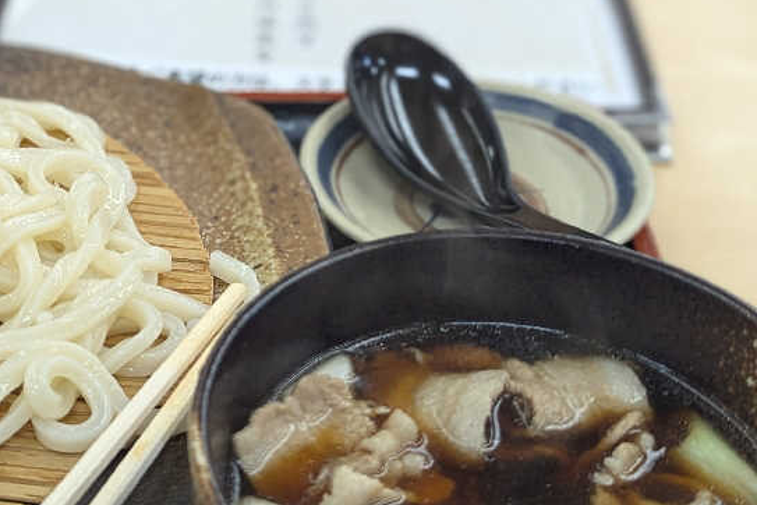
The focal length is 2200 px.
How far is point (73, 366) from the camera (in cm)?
57.4
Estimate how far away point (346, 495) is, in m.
0.527
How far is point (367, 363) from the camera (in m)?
0.553
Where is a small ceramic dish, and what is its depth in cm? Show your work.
Location: (540, 165)
Opposite edges: (308, 175), (648, 165)
Apparent span = sqrt((648 - 308)^2 + (175 - 165)^2) = 340 px
True span ≈ 10.2 cm
Distance = focal length * true span / apparent span = 2200 * 10.2 / 340 = 66.0 cm
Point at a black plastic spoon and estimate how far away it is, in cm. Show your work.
Location: (439, 129)
Opposite edges: (358, 42), (590, 239)
Apparent span = sqrt((590 - 358)^2 + (239 - 42)^2) = 304 px
True span ≈ 9.1 cm
Distance = focal length * true span / apparent span = 2200 * 9.1 / 304 = 65.9 cm
